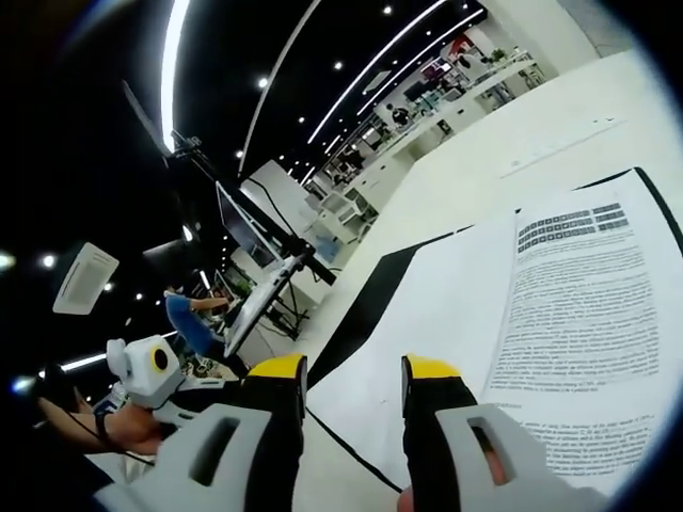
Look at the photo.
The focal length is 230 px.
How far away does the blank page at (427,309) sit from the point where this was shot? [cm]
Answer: The distance from the camera to the blank page at (427,309) is 24.5 centimeters.
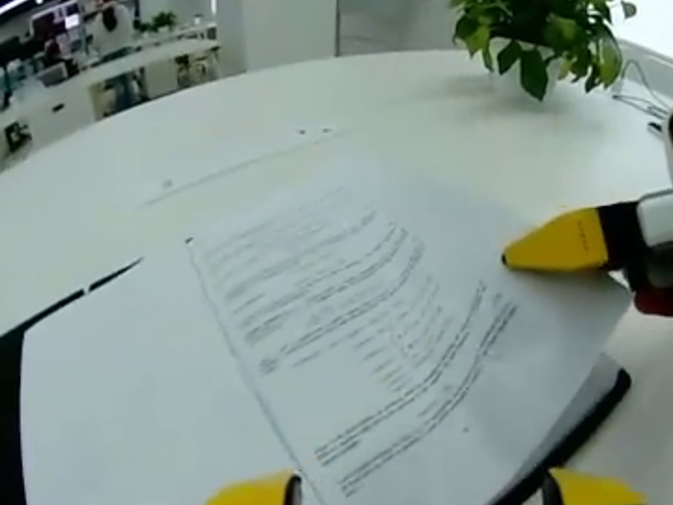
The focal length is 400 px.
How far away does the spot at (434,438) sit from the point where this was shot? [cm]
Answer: The distance from the camera to the spot at (434,438) is 17.6 centimeters.
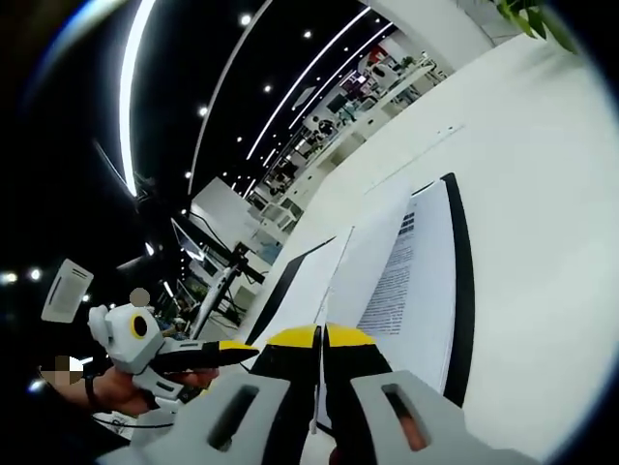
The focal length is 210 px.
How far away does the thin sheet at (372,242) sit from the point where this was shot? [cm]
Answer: The distance from the camera to the thin sheet at (372,242) is 28.5 centimeters.
